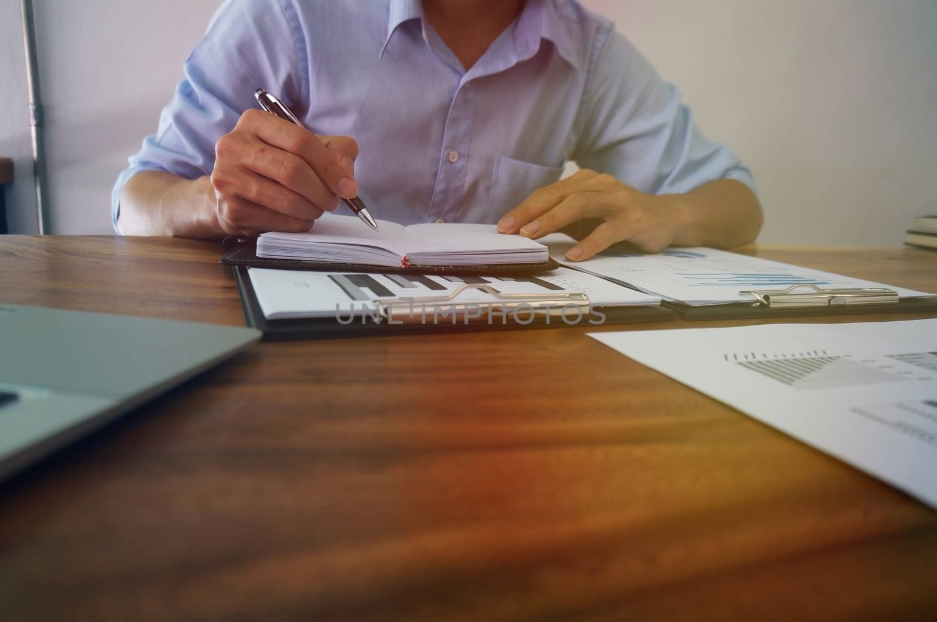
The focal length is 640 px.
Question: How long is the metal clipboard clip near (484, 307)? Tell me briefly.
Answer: Estimated 10.6 cm.

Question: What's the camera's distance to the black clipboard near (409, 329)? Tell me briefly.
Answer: Estimated at 31.2 cm.

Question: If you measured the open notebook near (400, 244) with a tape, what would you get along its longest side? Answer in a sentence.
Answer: I'd say 18.3 cm.

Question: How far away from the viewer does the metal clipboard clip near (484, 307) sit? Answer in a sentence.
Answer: Its depth is about 32.4 cm.

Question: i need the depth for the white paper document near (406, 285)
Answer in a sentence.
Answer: It's roughly 35.9 cm from the lens.

